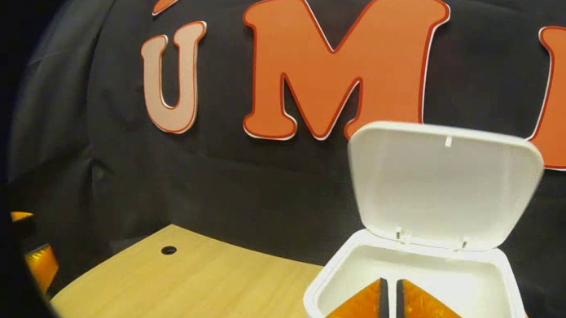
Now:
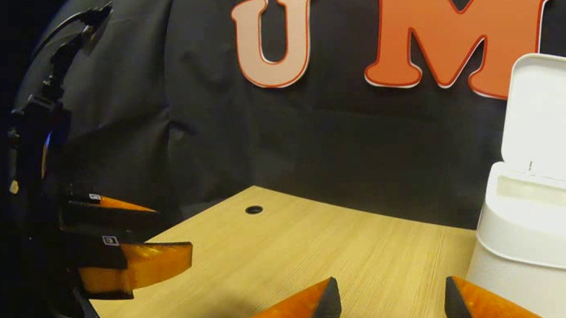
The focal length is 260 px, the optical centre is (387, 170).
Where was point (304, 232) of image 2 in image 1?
[208, 276]
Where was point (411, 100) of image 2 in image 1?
[293, 150]
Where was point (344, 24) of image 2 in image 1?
[225, 70]
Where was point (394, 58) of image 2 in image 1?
[269, 108]
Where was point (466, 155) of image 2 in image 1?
[349, 205]
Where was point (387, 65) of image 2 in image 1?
[262, 115]
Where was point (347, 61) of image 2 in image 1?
[233, 107]
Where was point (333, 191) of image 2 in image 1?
[235, 234]
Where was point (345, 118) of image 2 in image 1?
[232, 166]
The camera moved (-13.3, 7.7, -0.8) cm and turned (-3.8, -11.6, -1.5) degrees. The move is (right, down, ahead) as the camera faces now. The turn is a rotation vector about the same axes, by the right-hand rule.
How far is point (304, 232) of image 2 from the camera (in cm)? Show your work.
In image 1: (208, 276)
Lens distortion: too large to triangulate
Estimated depth: about 55.0 cm
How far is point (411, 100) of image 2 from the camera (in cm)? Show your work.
In image 1: (293, 150)
Lens distortion: too large to triangulate
Estimated depth: about 48.5 cm
